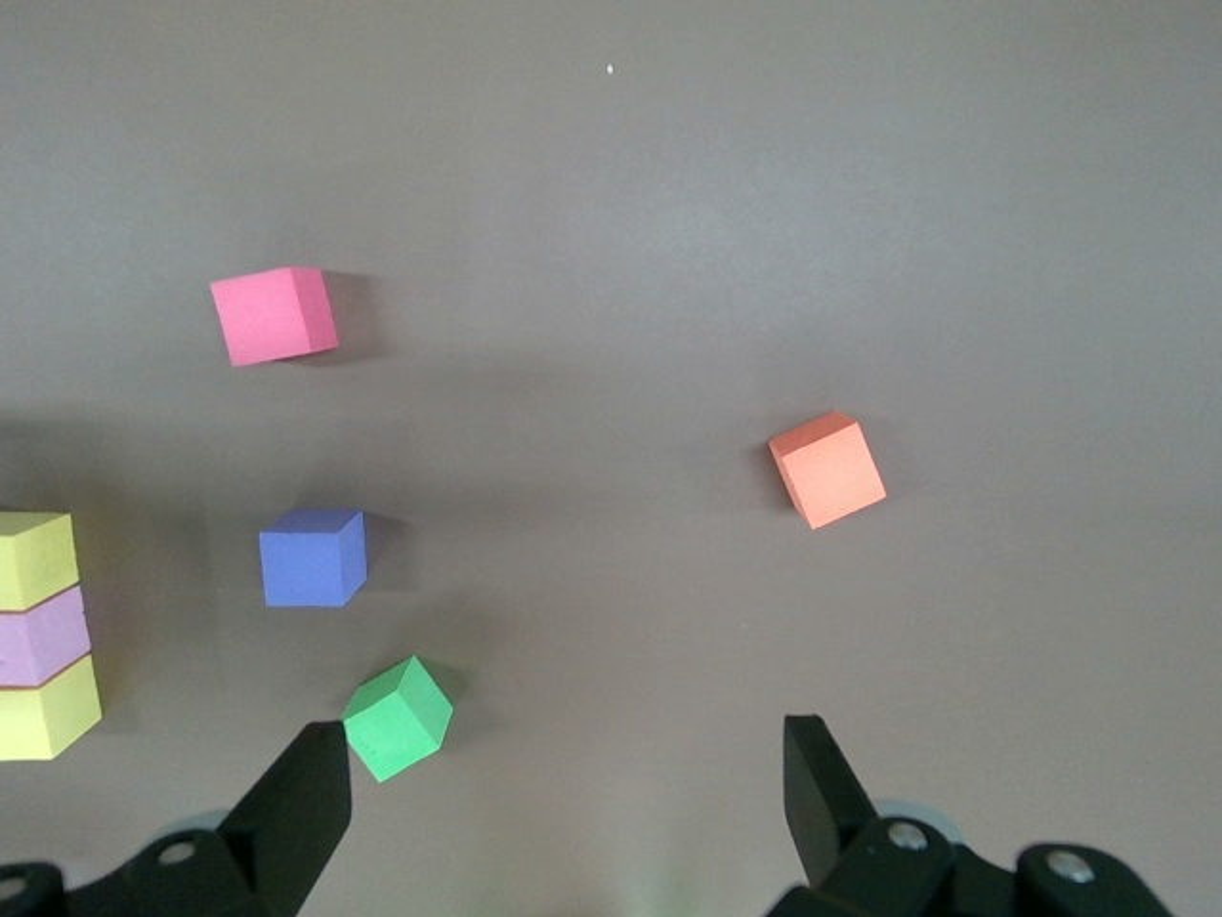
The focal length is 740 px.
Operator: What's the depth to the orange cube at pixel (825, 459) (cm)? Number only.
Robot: 53.8
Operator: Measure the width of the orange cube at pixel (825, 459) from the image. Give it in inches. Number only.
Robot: 2.5
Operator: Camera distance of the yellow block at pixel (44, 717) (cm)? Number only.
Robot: 58.1
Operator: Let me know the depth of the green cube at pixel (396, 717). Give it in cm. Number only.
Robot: 57.9
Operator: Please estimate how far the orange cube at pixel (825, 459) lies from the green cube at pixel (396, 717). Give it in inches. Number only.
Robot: 15.2
